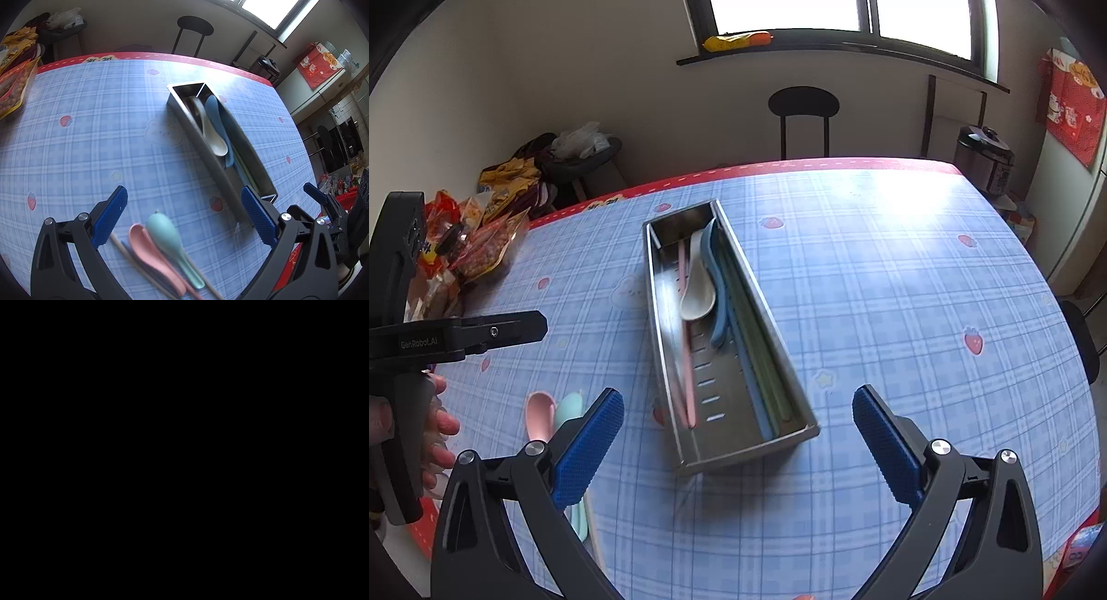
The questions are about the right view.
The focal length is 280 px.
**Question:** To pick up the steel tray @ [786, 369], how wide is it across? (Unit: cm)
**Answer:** 9.7

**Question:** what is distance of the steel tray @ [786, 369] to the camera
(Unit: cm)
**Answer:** 19.1

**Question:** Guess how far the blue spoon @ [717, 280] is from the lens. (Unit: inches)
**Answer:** 10.9

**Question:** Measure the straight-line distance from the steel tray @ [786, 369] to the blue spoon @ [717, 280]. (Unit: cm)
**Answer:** 12.3

